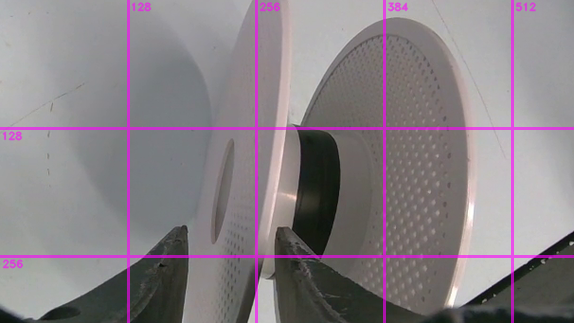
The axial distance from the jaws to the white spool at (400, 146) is three centimetres.
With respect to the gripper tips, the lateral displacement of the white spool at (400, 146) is seven centimetres to the right.
